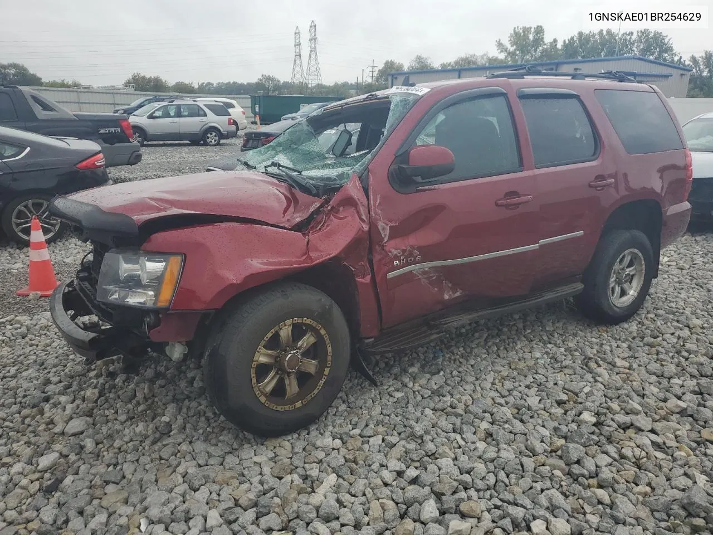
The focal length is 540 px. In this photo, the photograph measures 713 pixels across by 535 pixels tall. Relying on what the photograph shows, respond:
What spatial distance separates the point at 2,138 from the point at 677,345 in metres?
7.35

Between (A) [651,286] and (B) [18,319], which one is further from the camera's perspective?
(A) [651,286]

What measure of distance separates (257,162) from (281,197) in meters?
1.03

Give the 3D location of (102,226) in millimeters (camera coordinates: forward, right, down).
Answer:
(2682, -1251, -202)

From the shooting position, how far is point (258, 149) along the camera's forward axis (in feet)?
14.0

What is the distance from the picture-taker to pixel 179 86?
63.2 metres

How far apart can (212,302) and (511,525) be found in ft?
5.59

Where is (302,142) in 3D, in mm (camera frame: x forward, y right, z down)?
(4078, -407, -934)

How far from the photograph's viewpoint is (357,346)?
3262 mm

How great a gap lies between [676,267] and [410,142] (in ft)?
14.9

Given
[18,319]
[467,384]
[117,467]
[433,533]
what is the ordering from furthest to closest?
1. [18,319]
2. [467,384]
3. [117,467]
4. [433,533]

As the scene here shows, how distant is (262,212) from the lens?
2938 mm

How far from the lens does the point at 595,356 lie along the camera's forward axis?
3.98m

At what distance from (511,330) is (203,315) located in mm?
2638

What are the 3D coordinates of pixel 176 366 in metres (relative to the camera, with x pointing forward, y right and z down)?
(3.80, -1.26, 0.69)

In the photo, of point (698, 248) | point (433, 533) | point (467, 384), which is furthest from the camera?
point (698, 248)

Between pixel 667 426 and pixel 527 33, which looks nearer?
pixel 667 426

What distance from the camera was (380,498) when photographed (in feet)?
8.45

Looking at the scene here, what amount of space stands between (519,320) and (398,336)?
67.3 inches

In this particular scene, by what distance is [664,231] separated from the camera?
4578 millimetres

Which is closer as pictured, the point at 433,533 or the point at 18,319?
the point at 433,533

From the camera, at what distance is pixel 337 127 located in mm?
4113

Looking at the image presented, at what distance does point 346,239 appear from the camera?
9.79 ft
